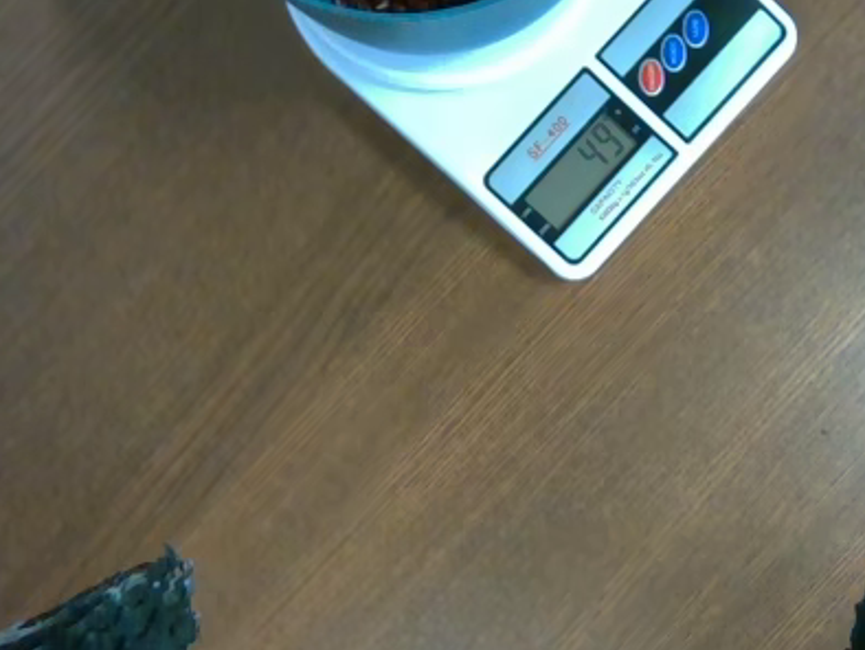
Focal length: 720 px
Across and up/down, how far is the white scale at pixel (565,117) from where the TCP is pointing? right: 1.3 cm, up: 3.0 cm
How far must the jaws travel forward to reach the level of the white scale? roughly 25.2 cm
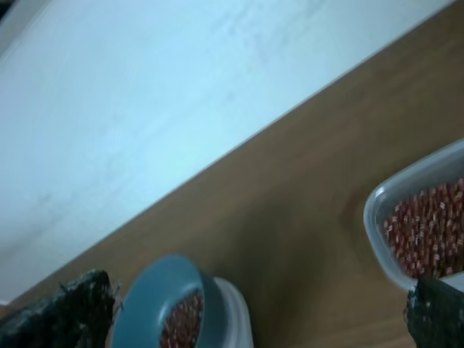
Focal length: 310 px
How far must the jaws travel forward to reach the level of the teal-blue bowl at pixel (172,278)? roughly 26.9 cm
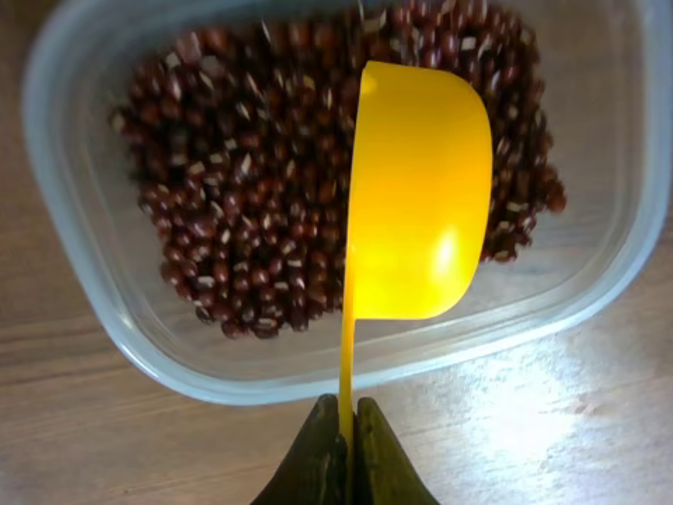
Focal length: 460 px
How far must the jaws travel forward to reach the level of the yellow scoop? roughly 2.9 cm
